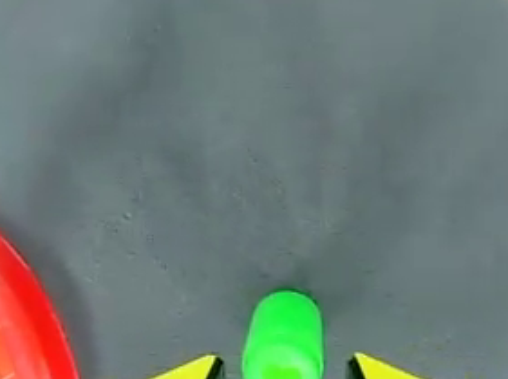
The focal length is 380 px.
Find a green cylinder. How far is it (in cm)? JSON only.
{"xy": [286, 332], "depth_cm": 11.7}
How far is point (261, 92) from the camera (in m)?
0.149
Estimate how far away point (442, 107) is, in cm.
14.7
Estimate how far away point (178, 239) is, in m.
0.154
